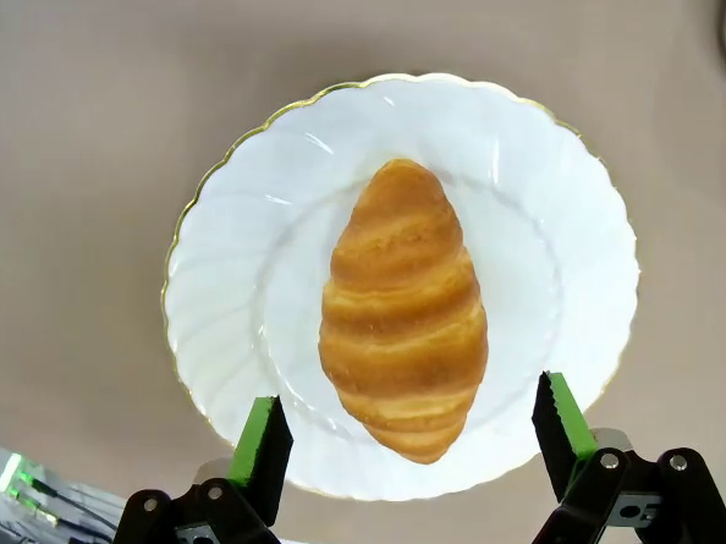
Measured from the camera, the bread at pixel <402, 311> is 0.16 m away.
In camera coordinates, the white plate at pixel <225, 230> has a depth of 0.17 m.
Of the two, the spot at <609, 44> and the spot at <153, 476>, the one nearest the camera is the spot at <609, 44>.
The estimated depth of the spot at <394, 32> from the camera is 0.15 m.
